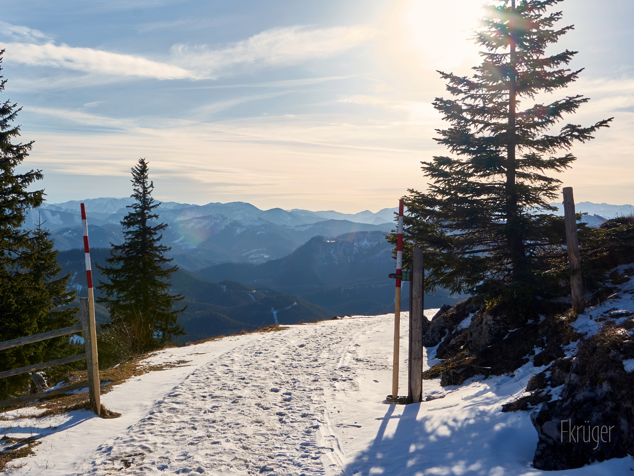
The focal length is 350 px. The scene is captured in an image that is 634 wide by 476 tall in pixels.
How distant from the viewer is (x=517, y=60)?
434 inches

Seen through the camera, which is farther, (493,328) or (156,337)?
(156,337)

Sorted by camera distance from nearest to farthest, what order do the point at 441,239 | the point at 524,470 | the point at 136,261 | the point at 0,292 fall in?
the point at 524,470 → the point at 441,239 → the point at 0,292 → the point at 136,261

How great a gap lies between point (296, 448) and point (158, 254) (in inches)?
980

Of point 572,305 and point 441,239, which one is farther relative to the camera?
point 441,239

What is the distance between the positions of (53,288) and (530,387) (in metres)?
27.9

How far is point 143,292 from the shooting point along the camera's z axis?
25562mm

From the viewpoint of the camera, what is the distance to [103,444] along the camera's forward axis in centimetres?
571

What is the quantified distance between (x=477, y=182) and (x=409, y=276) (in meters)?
5.22

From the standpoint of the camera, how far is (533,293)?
31.2ft

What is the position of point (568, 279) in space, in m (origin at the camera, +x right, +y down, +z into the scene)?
(6.79, 1.12, 9.41)

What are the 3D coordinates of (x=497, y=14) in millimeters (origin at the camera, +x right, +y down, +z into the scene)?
(5739, -7095, 11062)

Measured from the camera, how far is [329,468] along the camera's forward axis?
4.90 meters

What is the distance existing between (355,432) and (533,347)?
15.7 feet

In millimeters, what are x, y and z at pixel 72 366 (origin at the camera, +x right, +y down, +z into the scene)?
(-21478, 11232, 30594)

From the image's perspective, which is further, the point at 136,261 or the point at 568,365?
the point at 136,261

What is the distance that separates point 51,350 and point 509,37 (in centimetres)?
3141

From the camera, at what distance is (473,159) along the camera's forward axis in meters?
10.7

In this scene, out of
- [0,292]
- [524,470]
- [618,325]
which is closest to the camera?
[524,470]

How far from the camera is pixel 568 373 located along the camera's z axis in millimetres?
5051

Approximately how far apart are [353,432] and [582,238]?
25.6 ft

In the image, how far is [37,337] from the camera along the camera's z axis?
6.35 m

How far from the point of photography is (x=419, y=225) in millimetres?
11375
